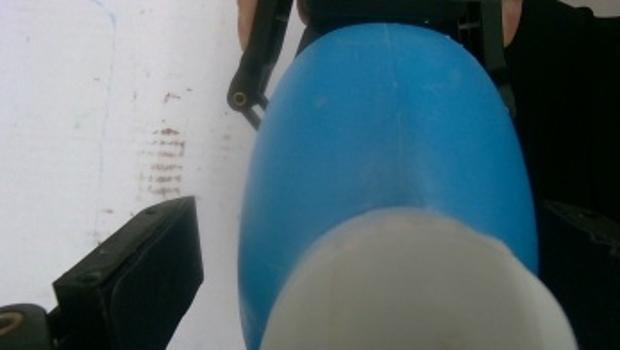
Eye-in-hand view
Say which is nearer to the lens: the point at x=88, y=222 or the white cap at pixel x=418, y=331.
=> The white cap at pixel x=418, y=331 is in front.
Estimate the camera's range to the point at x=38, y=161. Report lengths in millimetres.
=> 378 millimetres from the camera.
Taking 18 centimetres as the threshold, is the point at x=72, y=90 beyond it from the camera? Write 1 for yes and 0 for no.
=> 1
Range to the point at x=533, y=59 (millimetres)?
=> I'd say 419 millimetres.
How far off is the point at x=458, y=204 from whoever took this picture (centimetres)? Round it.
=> About 7 centimetres.
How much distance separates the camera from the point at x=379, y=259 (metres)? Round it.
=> Maybe 0.05 metres.
